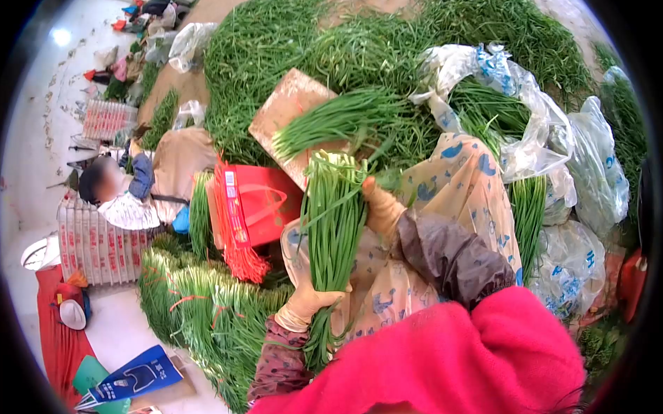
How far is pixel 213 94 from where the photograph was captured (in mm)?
1179

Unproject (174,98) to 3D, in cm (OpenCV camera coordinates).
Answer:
(-173.6, -121.8, 168.5)

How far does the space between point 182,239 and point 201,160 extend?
0.574 metres

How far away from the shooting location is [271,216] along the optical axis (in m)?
0.776

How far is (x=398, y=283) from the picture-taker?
333mm

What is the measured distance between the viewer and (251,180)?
0.703m

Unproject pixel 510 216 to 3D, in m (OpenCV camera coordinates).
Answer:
(0.395, 0.020, 0.353)

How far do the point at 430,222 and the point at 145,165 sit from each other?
1.104 m

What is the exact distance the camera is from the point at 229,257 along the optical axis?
66.2cm

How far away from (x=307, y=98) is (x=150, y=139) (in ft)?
6.875

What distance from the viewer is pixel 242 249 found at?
64.4 cm

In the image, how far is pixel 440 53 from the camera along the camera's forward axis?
53.0 centimetres

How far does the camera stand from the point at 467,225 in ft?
1.149

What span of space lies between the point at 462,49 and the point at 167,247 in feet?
6.053

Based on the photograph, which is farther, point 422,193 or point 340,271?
point 422,193

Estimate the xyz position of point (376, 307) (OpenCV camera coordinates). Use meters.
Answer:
(0.075, 0.166, 0.321)

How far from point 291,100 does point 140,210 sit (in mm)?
896

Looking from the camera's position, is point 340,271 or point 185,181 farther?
point 185,181

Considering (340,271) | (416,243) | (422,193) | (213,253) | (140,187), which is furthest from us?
(213,253)

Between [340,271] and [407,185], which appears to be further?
[407,185]

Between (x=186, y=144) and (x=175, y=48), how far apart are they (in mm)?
1371

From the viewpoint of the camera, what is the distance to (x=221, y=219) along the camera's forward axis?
0.678 meters

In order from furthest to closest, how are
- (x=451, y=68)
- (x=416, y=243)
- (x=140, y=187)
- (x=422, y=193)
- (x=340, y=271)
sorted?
(x=140, y=187)
(x=451, y=68)
(x=422, y=193)
(x=340, y=271)
(x=416, y=243)
